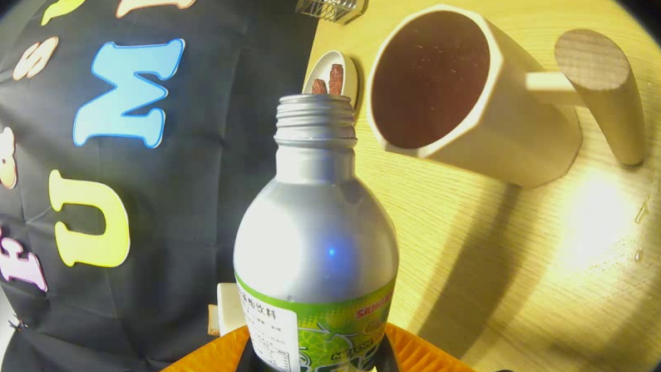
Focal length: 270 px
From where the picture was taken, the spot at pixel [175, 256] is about 640 millimetres away.
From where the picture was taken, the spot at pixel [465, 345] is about 168 millimetres away.
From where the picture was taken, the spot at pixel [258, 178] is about 702 millimetres away.
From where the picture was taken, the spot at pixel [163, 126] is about 601 millimetres away.
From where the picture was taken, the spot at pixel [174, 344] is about 649 millimetres away.
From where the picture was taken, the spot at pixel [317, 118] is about 86 millimetres away.
